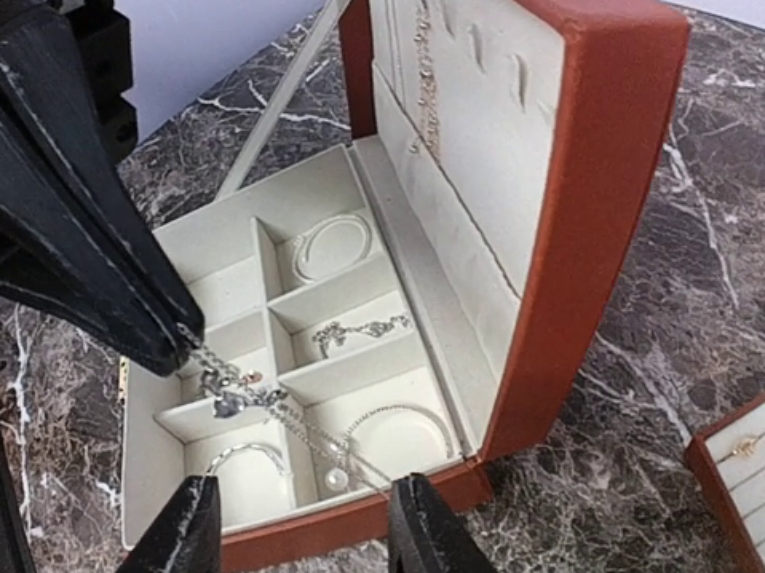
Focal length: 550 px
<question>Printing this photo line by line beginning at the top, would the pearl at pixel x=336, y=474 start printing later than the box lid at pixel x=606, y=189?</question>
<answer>Yes.</answer>
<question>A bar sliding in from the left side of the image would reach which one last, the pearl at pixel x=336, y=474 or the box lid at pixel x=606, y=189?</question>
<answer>The box lid.</answer>
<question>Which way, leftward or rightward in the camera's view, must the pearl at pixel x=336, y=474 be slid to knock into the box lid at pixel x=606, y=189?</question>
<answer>Rightward.</answer>
